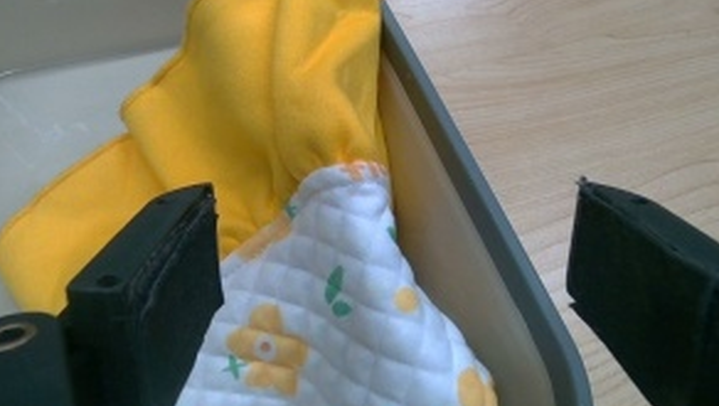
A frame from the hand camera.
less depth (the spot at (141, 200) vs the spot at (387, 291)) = spot at (387, 291)
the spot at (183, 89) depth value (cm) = 19.4
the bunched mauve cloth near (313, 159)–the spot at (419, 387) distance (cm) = not visible
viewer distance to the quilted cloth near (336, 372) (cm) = 15.6
